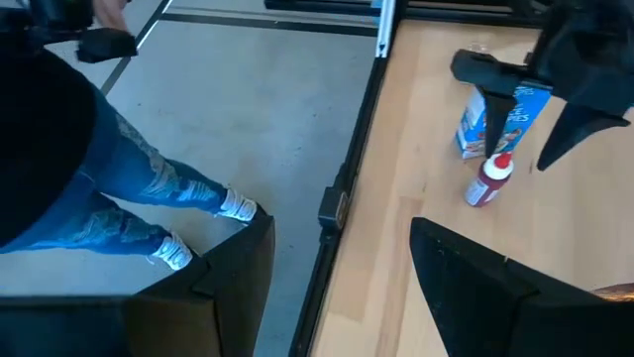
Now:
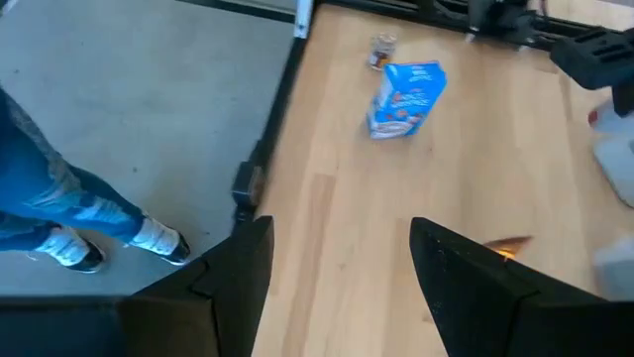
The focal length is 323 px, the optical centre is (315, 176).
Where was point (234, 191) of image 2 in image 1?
[320, 216]
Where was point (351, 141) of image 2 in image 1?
[438, 162]
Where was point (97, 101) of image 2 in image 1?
[199, 126]
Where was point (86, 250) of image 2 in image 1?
[190, 257]
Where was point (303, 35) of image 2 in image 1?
[384, 54]
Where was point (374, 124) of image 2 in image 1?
[464, 143]
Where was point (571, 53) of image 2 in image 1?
moved
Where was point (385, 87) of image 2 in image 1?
[476, 105]
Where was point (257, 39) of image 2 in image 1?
[336, 56]
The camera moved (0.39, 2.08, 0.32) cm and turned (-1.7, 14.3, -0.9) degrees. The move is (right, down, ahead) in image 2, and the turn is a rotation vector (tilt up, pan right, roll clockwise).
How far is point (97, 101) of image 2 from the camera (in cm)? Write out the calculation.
Match in image 1: (199, 126)
Lens distortion: small
Without the rotation = (199, 126) rotated by (1.7, -14.3, 0.9) degrees = (97, 106)
Disparity in y = 106 - 101 = 5 px, too small to triangulate
Estimated depth ≈ 147.9 cm
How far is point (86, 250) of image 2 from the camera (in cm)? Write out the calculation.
Match in image 1: (190, 257)
Lens distortion: small
Without the rotation = (190, 257) rotated by (1.7, -14.3, 0.9) degrees = (85, 255)
Disparity in y = 255 - 250 = 5 px, too small to triangulate
Estimated depth ≈ 112.0 cm
